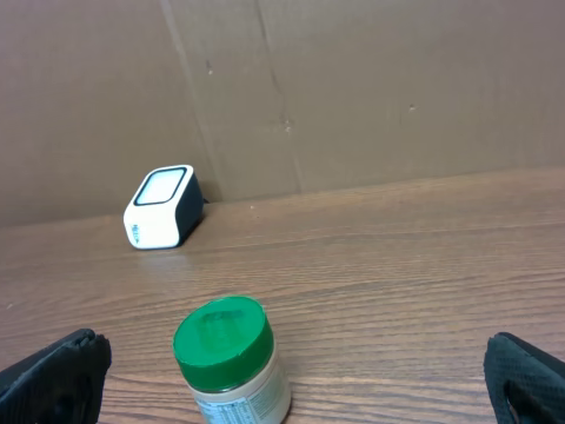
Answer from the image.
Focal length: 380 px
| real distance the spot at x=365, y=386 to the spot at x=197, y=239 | 0.367 m. |
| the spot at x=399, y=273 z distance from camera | 0.401 m. |
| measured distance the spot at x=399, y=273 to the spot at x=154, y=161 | 0.498 m. |
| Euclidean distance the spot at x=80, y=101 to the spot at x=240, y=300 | 0.579 m. |
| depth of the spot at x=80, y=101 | 0.689 m. |
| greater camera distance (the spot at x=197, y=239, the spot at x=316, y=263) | The spot at x=197, y=239. |
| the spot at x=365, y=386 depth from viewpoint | 0.291 m. |
